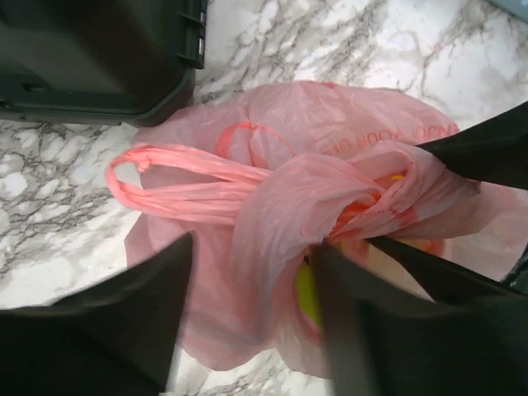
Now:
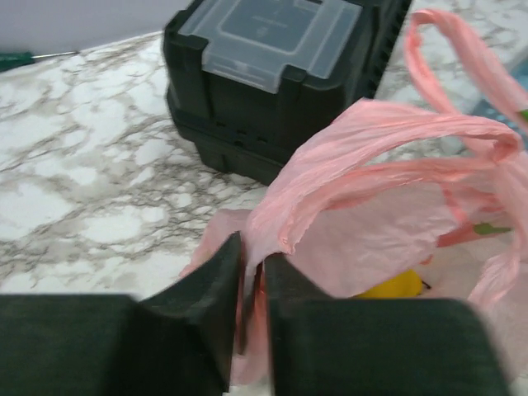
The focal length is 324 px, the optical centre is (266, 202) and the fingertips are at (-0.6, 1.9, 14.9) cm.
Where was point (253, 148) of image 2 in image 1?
[29, 100]
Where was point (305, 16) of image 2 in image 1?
out of view
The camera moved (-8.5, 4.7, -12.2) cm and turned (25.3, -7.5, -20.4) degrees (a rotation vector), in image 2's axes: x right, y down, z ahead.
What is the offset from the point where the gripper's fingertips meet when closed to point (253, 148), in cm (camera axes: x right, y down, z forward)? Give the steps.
Match in image 1: (29, 100)
Lens distortion: small
Corrected for the turn = (29, 100) rotated by (-25.3, 7.5, 20.4) degrees = (122, 188)
Disparity in x = 122 - 253 = -131 px
Pixels from centre = 122 - 266 = -144 px
Depth = (focal length × move right - pixels from centre × move ahead) / disparity = (324 × (-8.5) - (-144) × (-12.2)) / (-131) = (-2754 - 1756.8) / (-131) = -4510.8 / (-131) = 34.4 cm
Right of the camera = (x - centre x) × depth / focal length = (253 - 266) × 34.4 / 324 = -1.4 cm
Down from the camera = (y - centre y) × depth / focal length = (148 - 202) × 34.4 / 324 = -5.7 cm
Offset = (right, down, depth) - fingertips = (-1.4, -5.7, 34.4) - (-0.6, 1.9, 14.9) = (-0.8, -7.6, 19.5) cm
Between the fingers? no
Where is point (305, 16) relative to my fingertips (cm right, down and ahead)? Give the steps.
Match in image 1: out of view, so can't triangulate
Depth by eye ≈ 29.6 cm
Right of the camera ≈ 3.6 cm
Down from the camera ≈ -17.2 cm
Offset = (right, down, depth) - fingertips = (3.6, -17.2, 29.6) - (-0.6, 1.9, 14.9) = (4.2, -19.1, 14.7) cm
Between the fingers? no
